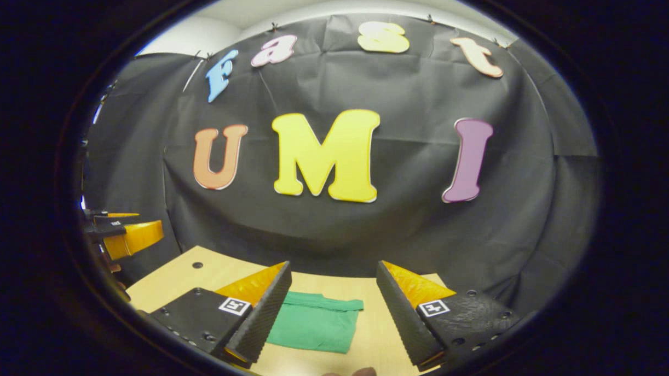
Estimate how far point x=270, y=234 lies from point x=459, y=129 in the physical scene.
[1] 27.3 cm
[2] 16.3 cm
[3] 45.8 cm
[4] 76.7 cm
4
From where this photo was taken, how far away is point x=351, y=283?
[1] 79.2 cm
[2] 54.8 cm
2
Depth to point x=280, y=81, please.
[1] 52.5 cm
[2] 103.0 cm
1
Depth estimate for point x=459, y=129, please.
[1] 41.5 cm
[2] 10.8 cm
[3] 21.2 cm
1
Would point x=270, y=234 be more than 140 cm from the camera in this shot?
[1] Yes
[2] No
2
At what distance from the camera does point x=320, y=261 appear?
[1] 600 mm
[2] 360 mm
1
